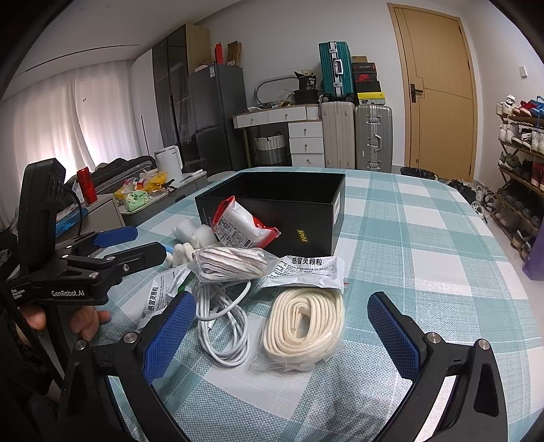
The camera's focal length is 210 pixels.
The 3D distance between point 451,159 and point 167,83 comes to 3.77 m.
A string stretched from point 297,72 to point 421,236 would measure 2.14 m.
Looking through the camera, point 421,236 is about 0.26 m away.
